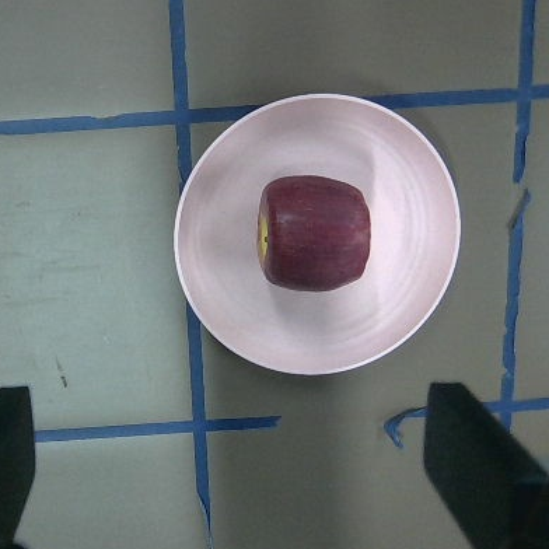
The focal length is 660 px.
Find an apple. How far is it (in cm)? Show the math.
Pixel: (314, 224)
Endpoints: (314, 175), (314, 290)
Size in pixels = 290 - 175 = 115 px
Real size ~ 7.3 cm
Depth = focal length * real size / size in pixels = 660 * 7.3 / 115 = 41.9 cm
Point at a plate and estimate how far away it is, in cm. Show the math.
Pixel: (348, 139)
Endpoints: (214, 336), (419, 131)
Size in pixels = sqrt((419 - 214)**2 + (336 - 131)**2) = 290 px
Real size ~ 19.8 cm
Depth = focal length * real size / size in pixels = 660 * 19.8 / 290 = 45.1 cm
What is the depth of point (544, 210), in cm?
47.7
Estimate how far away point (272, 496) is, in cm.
52.8
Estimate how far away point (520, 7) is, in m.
0.45
